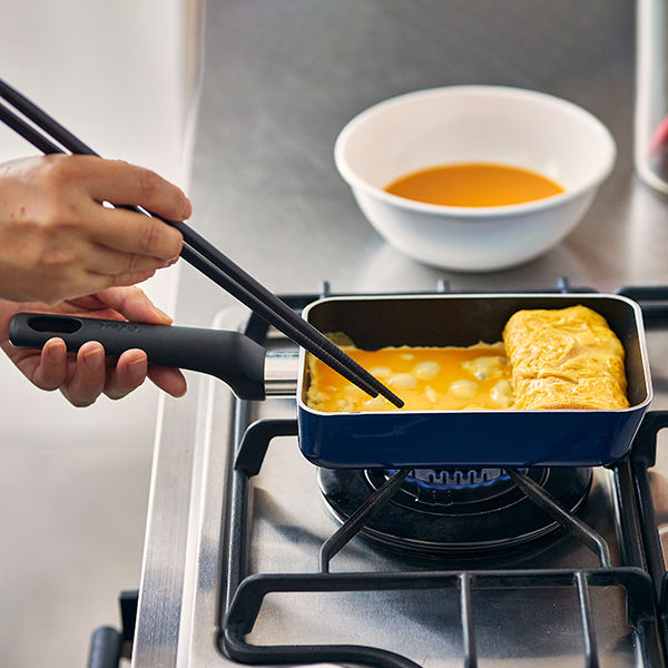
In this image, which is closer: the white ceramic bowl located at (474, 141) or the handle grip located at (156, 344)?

It's the handle grip.

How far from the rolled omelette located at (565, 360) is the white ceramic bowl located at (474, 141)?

Roughly 28.9 cm in a straight line.

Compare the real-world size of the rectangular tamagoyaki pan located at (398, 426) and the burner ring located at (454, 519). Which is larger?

The rectangular tamagoyaki pan is bigger in reality.

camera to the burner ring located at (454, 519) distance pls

The camera is 76.6 cm from the burner ring located at (454, 519).

